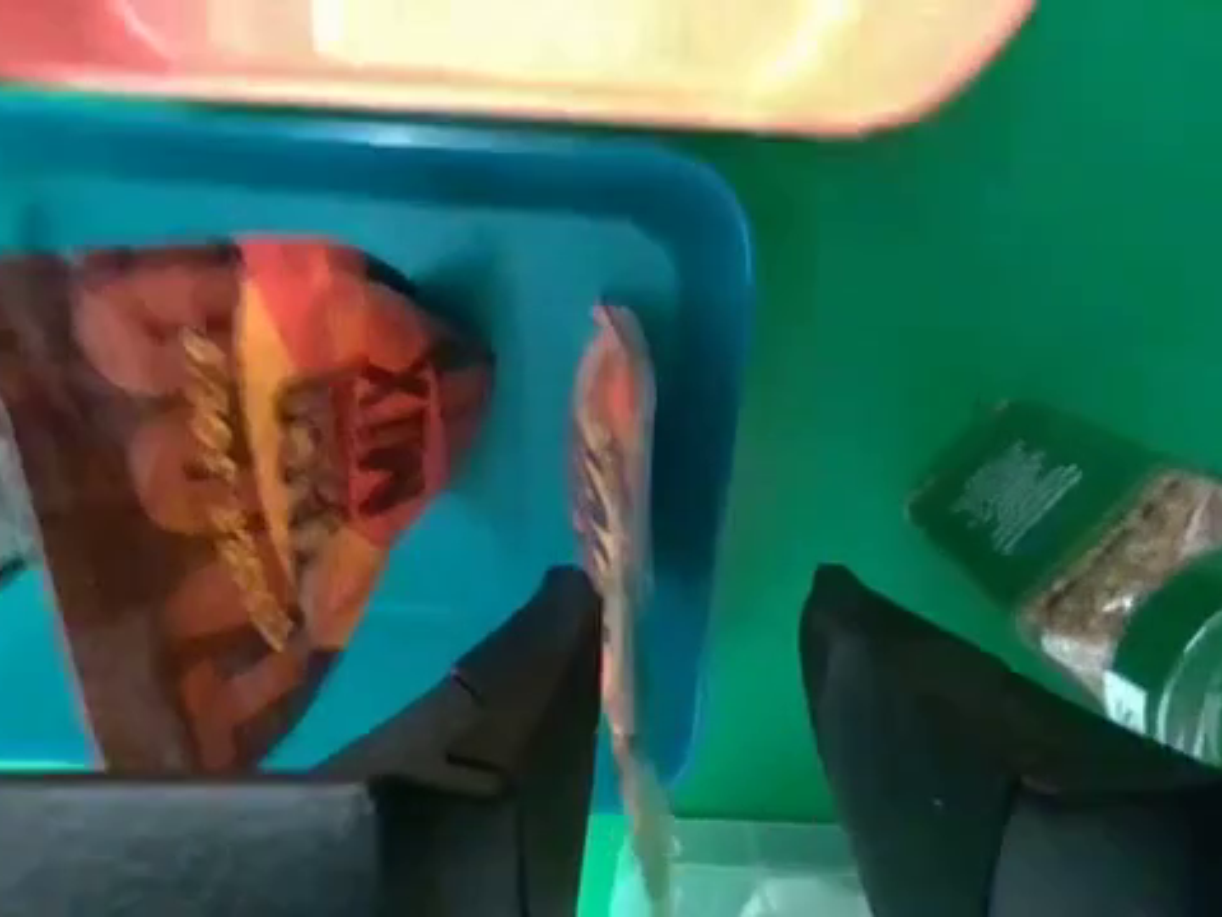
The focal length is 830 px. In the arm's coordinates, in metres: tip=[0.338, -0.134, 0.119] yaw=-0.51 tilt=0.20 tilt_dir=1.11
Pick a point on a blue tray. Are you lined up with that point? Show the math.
Blue tray: at (530, 225)
Going straight down, the gripper lands at: (665, 478)
Offset right in the image: about -0.034 m
Offset up in the image: about 0.063 m
Image right, in the arm's axes = (cos(yaw), sin(yaw)) = (cos(-0.51), sin(-0.51)) = (0.873, -0.488)
Image up, in the arm's axes = (-sin(yaw), cos(yaw)) = (0.488, 0.873)
Move = offset right * image right + offset up * image up = -0.034 * (0.873, -0.488) + 0.063 * (0.488, 0.873) = (0.001, 0.072) m
Goal = tip + move = (0.338, -0.134) + (0.001, 0.072) = (0.339, -0.062) m
Distance to move = sqrt(0.001^2 + 0.072^2) = 0.072 m
Lined up (within 0.02 m)? 0.072 >= 0.02, so no
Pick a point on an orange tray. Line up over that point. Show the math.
Orange tray: at (762, 64)
Going straight down, the gripper lands at: (665, 478)
Offset right in the image: about 0.021 m
Offset up in the image: about 0.099 m
Image right, in the arm's axes = (cos(yaw), sin(yaw)) = (cos(-0.51), sin(-0.51)) = (0.873, -0.488)
Image up, in the arm's axes = (-sin(yaw), cos(yaw)) = (0.488, 0.873)
Move = offset right * image right + offset up * image up = 0.021 * (0.873, -0.488) + 0.099 * (0.488, 0.873) = (0.067, 0.076) m
Goal = tip + move = (0.338, -0.134) + (0.067, 0.076) = (0.405, -0.058) m
Distance to move = sqrt(0.067^2 + 0.076^2) = 0.101 m
Lined up to begin with (within 0.02 m)? 0.101 >= 0.02, so no
